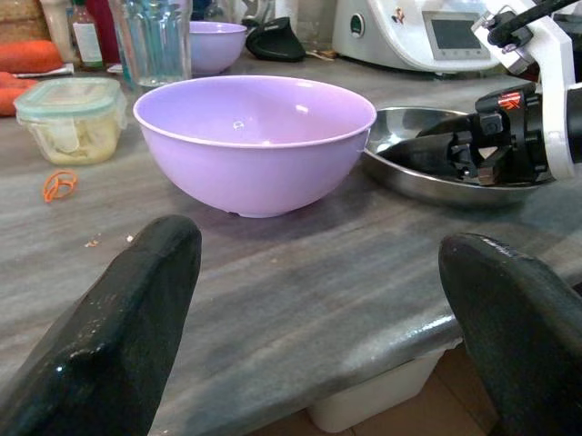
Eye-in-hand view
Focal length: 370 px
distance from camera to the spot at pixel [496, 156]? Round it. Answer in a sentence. It's roughly 22 centimeters from the lens.
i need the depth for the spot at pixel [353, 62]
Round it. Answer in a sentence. I'd say 66 centimeters.
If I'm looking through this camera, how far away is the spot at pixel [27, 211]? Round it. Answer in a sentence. It's roughly 22 centimeters from the lens.
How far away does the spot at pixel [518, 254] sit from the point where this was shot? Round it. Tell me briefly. Roughly 8 centimeters.
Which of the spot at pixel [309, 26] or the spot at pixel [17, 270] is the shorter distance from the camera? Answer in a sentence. Pretty sure it's the spot at pixel [17, 270].
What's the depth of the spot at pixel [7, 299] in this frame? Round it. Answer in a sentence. The spot at pixel [7, 299] sits about 16 centimeters away.
